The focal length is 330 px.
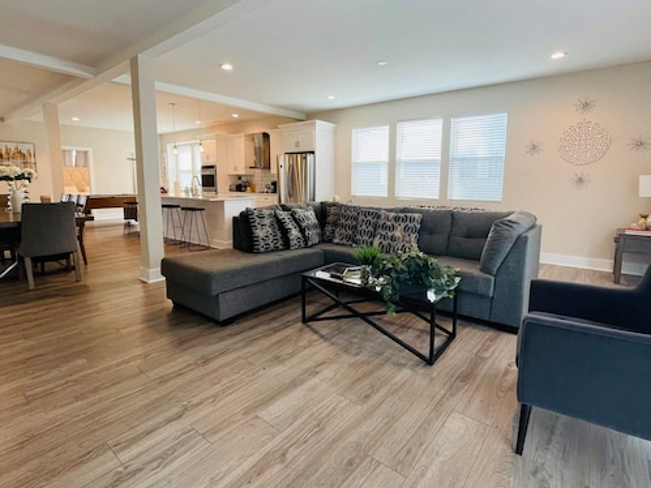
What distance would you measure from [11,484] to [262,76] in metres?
4.73

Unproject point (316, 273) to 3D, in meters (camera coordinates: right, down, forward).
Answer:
(-0.06, 0.24, 2.85)

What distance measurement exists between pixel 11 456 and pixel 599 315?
2.98 m

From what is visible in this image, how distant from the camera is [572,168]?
4403mm

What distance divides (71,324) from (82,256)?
2624 mm

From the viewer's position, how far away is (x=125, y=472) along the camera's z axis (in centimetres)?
151

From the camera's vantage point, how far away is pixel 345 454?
5.08 ft

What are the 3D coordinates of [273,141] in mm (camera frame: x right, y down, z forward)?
(-1151, -2345, 7484)

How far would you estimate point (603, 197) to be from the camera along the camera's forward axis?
423 centimetres

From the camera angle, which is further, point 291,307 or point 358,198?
point 358,198

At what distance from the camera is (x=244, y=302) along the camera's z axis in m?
2.96

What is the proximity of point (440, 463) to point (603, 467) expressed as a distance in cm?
70

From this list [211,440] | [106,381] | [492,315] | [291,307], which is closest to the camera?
[211,440]

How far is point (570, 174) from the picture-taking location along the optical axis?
4.42 meters

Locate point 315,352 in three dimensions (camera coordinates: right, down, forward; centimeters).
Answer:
(-6, 76, 242)

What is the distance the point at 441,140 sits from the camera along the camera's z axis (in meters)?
5.54

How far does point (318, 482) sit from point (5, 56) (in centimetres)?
542

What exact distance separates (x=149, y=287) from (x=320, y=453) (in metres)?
3.09

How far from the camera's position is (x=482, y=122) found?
16.7 feet

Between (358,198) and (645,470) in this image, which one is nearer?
(645,470)

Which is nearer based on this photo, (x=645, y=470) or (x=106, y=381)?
(x=645, y=470)

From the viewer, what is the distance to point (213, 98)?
591 centimetres

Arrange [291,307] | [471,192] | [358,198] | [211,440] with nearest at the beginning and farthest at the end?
[211,440] → [291,307] → [471,192] → [358,198]
